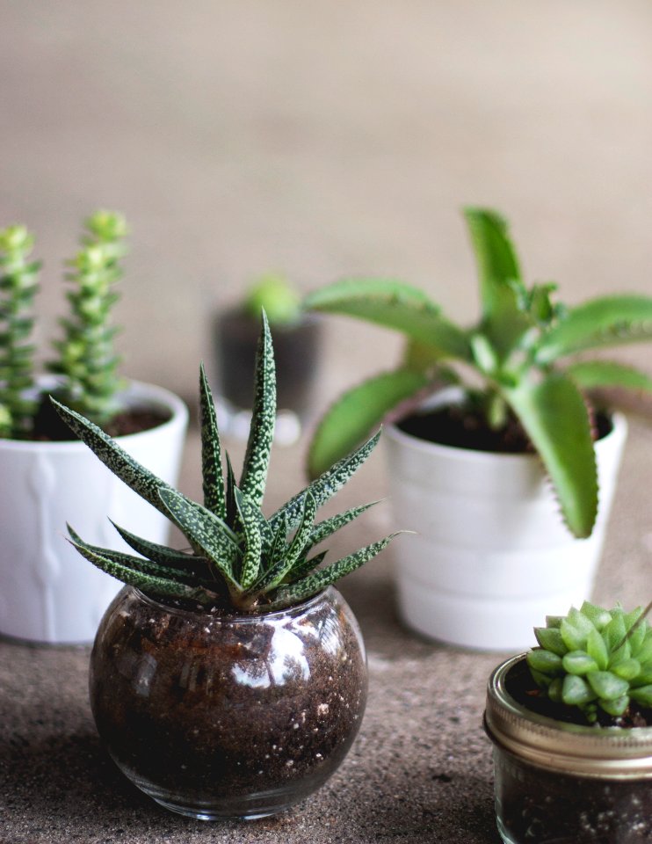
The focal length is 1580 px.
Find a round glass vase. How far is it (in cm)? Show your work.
Location: (227, 700)
Endpoints: (92, 700), (364, 702)
Size in pixels = √((364 - 92)² + (702 - 700)²) = 272 px
Actual size ≈ 8.3 cm
Depth = focal length · actual size / size in pixels = 1580 · 8.3 / 272 = 48.2 cm
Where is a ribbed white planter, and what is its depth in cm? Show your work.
Location: (489, 540)
Endpoints: (395, 522), (601, 549)
Size in pixels = √((601 - 395)² + (549 - 522)²) = 208 px
Actual size ≈ 8.1 cm
Depth = focal length · actual size / size in pixels = 1580 · 8.1 / 208 = 61.5 cm
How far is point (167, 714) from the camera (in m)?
0.475
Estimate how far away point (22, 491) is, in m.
0.595
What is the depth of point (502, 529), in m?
0.609
